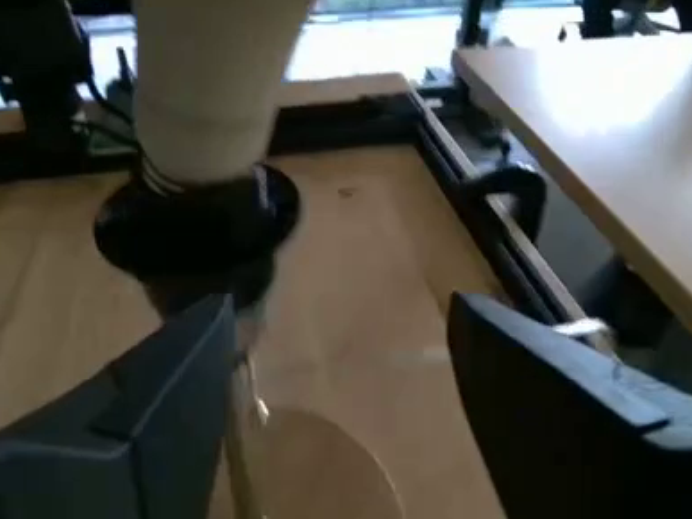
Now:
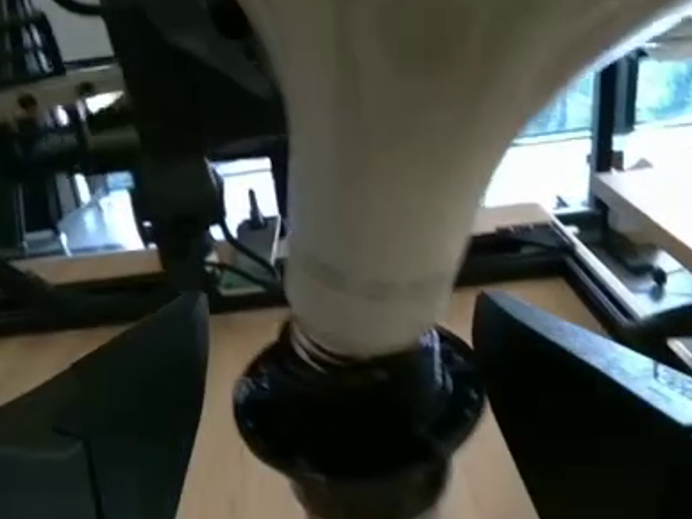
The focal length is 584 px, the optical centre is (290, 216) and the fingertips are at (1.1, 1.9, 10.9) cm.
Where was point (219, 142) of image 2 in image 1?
out of view
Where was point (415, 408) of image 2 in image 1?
[243, 223]
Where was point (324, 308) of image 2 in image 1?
[164, 143]
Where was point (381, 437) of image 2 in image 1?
[217, 254]
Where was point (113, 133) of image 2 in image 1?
out of view
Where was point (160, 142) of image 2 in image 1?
out of view
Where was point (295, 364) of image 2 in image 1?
[147, 194]
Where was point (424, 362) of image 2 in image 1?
[250, 190]
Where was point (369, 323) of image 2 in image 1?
[201, 154]
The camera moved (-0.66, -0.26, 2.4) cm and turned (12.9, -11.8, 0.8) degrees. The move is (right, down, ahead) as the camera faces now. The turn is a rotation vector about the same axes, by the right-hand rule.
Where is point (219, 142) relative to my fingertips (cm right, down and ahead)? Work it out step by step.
In image 1: out of view, so can't triangulate
Depth ≈ 17.7 cm
Right of the camera = (x − centre x) × depth / focal length = (219 − 290) × 17.7 / 584 = -2.2 cm
Down from the camera = (y − centre y) × depth / focal length = (142 − 216) × 17.7 / 584 = -2.2 cm
From the fingertips = (right, down, depth) − fingertips = (-2.2, -2.2, 17.7) − (1.1, 1.9, 10.9) = (-3.3, -4.1, 6.8) cm
Is that point where the fingertips would close? no
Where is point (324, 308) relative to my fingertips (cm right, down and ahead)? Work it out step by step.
In image 1: (164, 143)
Lens distortion: small
Without the rotation = (164, 143) rotated by (-12.9, 11.8, -0.8) degrees = (287, 277)
Parallax in x = 287 − 324 = -37 px
Pixels from centre = 287 − 290 = -3 px
Depth = (focal length × move right − pixels from centre × move ahead) / parallax = (584 × (-0.66) − (-3) × 2.4) / (-37) = (-385.44 − (-7.2)) / (-37) = -378.24 / (-37) = 10.2 cm
Right of the camera = (x − centre x) × depth / focal length = (324 − 290) × 10.2 / 584 = 0.6 cm
Down from the camera = (y − centre y) × depth / focal length = (308 − 216) × 10.2 / 584 = 1.6 cm
From the fingertips = (right, down, depth) − fingertips = (0.6, 1.6, 10.2) − (1.1, 1.9, 10.9) = (-0.5, -0.3, -0.7) cm
Is that point where the fingertips would close? yes
